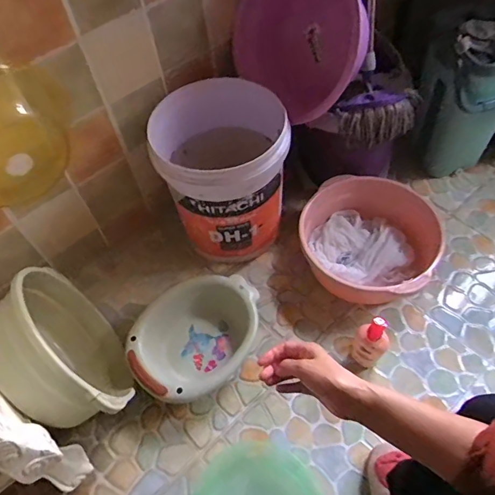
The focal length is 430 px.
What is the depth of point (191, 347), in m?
0.940
